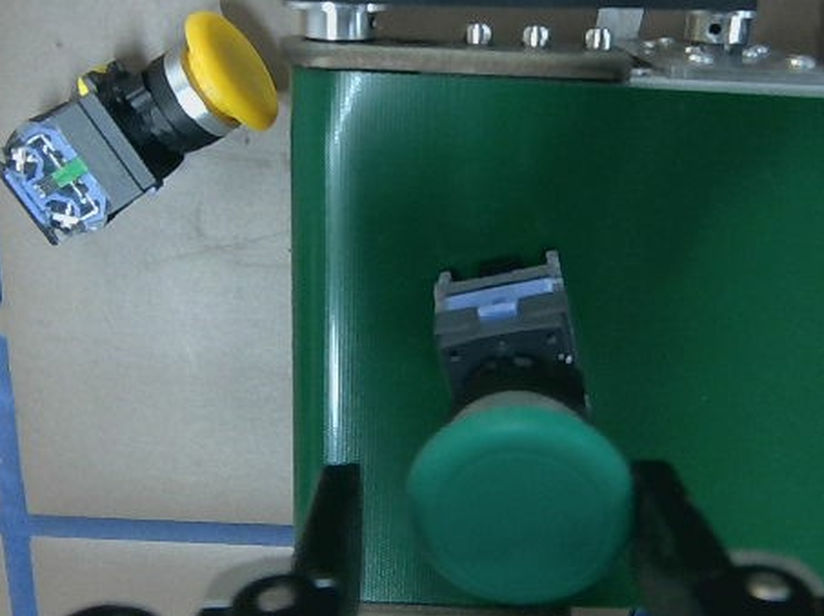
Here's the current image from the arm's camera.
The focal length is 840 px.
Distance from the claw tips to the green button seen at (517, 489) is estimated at 2.3 centimetres.
